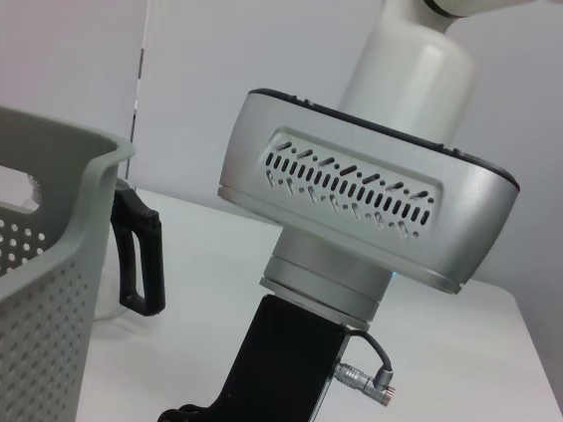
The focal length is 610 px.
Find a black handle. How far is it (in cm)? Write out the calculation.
Pixel: (132, 218)
Edges: (132, 189), (146, 316)
Size in the image = √((146 − 132)² + (316 − 189)²) = 128 px
True size ≈ 11.1 cm
Distance = focal length × true size / size in the image = 610 × 11.1 / 128 = 52.9 cm
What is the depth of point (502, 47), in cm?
78.8
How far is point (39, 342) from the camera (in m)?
0.287
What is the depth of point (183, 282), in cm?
66.0
